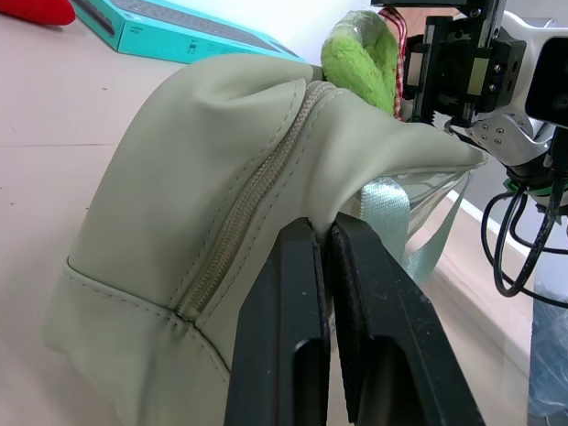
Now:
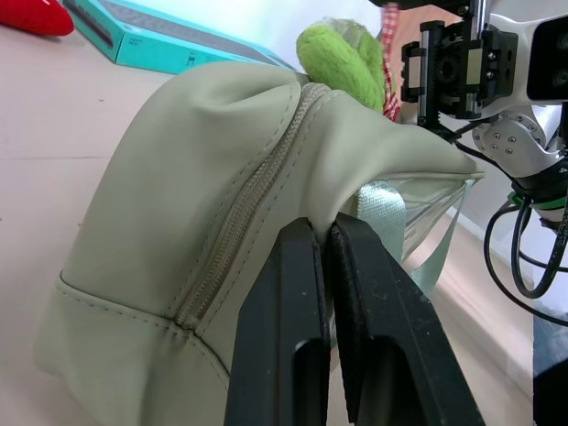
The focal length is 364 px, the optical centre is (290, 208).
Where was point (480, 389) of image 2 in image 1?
[477, 367]
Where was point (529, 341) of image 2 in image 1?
[527, 322]
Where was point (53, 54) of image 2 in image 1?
[55, 43]
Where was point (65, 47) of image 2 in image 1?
[67, 36]
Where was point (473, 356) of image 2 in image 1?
[471, 337]
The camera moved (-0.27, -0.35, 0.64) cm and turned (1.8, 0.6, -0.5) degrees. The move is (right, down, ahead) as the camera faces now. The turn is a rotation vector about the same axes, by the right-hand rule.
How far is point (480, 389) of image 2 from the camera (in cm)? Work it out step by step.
Same point in image 1: (477, 367)
Lens distortion: small
With the camera's turn undone = (477, 367) rotated by (-1.8, -0.6, 0.5) degrees = (473, 382)
Shift in x = 473 − 480 = -7 px, too small to triangulate
Depth by eye ≈ 30.6 cm
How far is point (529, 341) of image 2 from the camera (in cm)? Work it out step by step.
Same point in image 1: (527, 322)
Lens distortion: small
With the camera's turn undone = (527, 322) rotated by (-1.8, -0.6, 0.5) degrees = (523, 336)
Shift in x = 523 − 529 = -6 px, too small to triangulate
Depth by eye ≈ 43.4 cm
